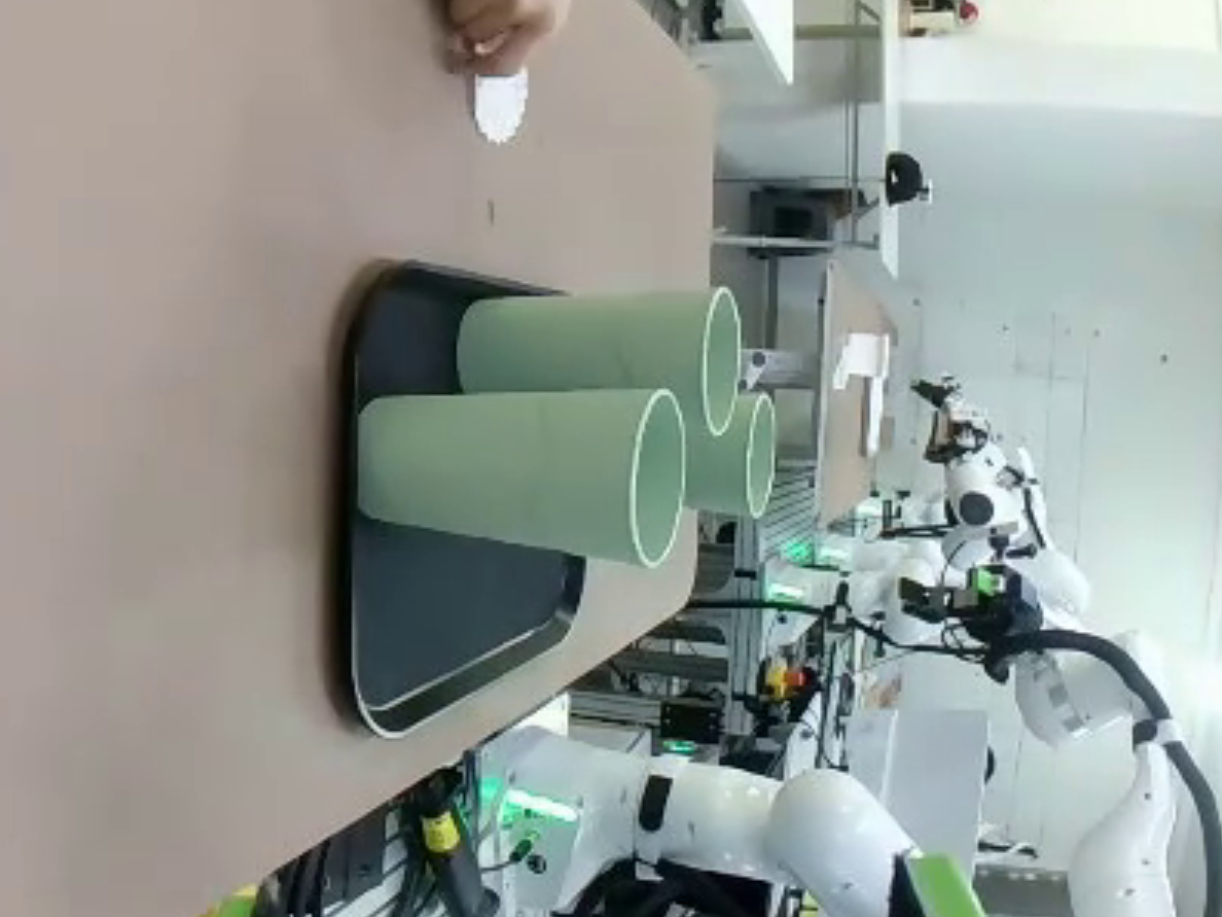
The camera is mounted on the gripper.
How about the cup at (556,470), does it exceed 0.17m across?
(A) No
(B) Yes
(A)
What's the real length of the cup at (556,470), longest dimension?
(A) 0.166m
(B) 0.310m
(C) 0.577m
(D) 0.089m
(A)
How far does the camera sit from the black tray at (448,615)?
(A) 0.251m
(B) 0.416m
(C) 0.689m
(C)
